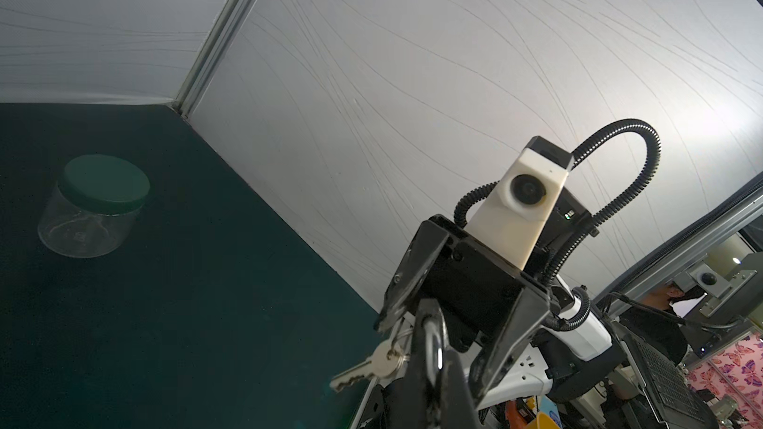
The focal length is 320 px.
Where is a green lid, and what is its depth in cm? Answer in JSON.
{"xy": [96, 205], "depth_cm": 38.0}
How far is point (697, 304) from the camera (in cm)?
64.0
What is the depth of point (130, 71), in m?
0.630
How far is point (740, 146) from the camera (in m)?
0.597
